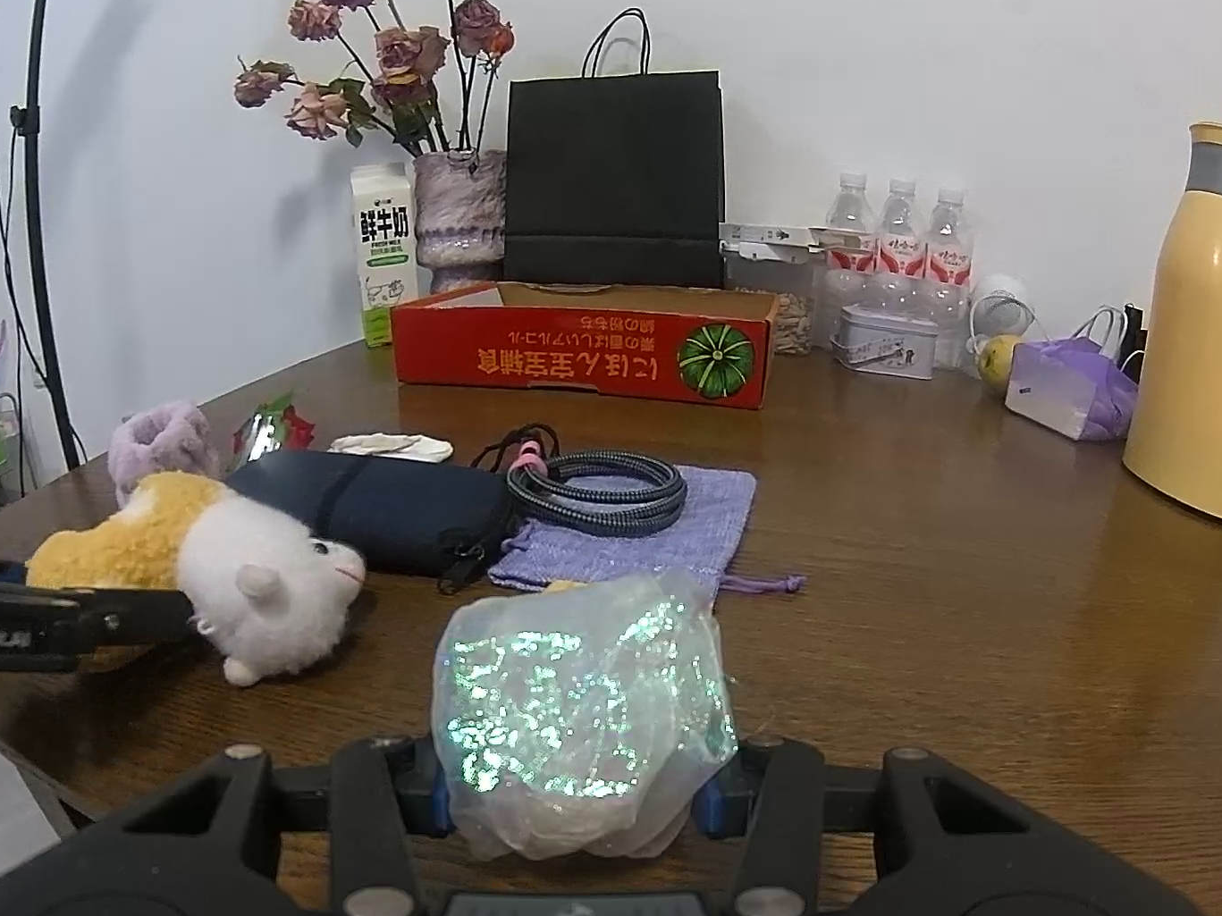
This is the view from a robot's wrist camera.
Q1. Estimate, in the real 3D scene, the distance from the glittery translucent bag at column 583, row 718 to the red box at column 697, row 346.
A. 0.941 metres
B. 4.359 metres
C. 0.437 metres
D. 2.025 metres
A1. C. 0.437 metres

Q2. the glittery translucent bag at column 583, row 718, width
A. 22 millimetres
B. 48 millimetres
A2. B. 48 millimetres

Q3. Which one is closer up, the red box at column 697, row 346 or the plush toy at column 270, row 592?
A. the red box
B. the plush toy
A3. B. the plush toy

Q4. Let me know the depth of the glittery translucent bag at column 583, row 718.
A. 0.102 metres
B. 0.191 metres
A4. A. 0.102 metres

